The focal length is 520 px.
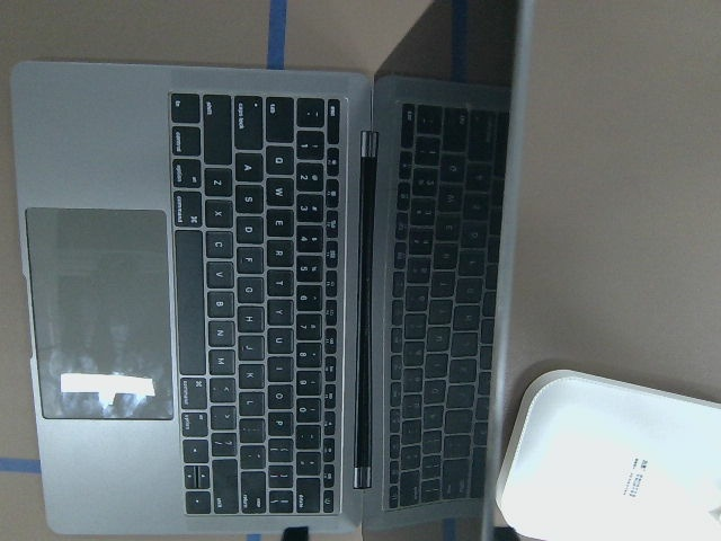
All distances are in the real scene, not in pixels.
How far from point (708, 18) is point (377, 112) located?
21.5 cm

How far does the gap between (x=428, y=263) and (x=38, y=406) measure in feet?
0.887

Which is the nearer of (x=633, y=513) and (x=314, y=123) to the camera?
(x=314, y=123)

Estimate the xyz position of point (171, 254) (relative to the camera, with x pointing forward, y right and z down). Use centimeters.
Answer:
(32.7, -11.8, -1.2)

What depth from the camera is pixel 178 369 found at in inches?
13.37

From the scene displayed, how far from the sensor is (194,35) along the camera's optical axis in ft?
1.034

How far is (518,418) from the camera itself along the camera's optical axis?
0.359 meters

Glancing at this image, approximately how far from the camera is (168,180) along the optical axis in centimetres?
32.1

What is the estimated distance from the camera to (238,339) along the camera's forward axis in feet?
1.104

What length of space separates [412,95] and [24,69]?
234mm

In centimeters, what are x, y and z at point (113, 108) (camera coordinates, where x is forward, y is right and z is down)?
(31.4, -14.9, -9.9)

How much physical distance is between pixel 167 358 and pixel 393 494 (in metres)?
0.179

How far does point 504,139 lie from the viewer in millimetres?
330

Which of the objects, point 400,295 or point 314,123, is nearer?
point 314,123

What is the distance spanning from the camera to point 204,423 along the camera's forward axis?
34.4 centimetres

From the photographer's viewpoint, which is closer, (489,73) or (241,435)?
(489,73)

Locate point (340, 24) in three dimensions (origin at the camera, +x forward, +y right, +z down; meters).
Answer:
(0.317, -0.012, -0.151)

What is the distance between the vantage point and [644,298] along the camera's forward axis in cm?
35.0

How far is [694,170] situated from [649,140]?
0.121ft

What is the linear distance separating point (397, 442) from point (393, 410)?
23mm

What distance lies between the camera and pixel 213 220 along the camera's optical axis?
325 millimetres
